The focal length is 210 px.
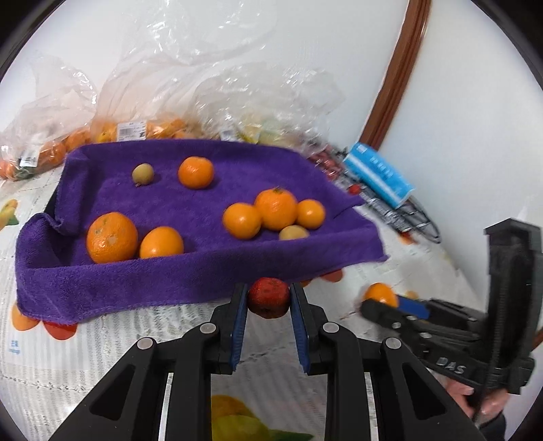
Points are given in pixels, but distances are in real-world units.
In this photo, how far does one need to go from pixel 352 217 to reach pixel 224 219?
0.150m

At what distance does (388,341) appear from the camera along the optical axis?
2.54 inches

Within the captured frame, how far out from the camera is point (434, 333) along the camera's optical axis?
0.095m

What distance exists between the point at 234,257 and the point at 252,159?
217 mm

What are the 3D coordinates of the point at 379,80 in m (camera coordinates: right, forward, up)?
(0.358, 0.456, 0.497)

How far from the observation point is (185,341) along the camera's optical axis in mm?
67

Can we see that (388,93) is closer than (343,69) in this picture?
No

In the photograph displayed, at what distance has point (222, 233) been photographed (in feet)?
0.619

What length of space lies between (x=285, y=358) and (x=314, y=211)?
14.6 cm

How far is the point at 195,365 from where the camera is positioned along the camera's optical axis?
56 mm

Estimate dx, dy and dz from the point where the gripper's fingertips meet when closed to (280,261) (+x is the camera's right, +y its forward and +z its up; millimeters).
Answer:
(10, 24, 15)

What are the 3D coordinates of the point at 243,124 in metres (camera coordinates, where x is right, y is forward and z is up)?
(-0.039, 0.291, 0.174)

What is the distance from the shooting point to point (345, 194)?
0.250 m

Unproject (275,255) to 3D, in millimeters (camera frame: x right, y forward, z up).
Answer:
(5, 149, -14)

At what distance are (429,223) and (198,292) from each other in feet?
1.746

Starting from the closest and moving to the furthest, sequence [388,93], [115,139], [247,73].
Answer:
[247,73] < [115,139] < [388,93]

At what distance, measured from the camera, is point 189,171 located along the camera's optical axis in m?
0.208

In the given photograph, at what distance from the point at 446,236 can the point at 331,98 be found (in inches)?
19.17

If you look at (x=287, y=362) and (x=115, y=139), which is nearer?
(x=287, y=362)

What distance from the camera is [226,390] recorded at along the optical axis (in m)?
0.099

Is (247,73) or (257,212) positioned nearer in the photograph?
(257,212)

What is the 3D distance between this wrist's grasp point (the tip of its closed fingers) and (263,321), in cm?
3.1

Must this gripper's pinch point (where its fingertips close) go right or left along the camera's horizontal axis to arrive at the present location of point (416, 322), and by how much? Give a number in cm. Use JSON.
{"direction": "right", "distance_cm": 10.6}

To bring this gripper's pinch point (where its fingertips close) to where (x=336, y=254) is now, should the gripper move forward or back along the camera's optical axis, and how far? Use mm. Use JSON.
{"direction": "forward", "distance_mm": 61}

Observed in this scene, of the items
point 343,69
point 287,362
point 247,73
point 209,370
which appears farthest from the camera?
point 343,69

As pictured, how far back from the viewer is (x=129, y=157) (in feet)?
0.696

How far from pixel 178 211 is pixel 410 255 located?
329mm
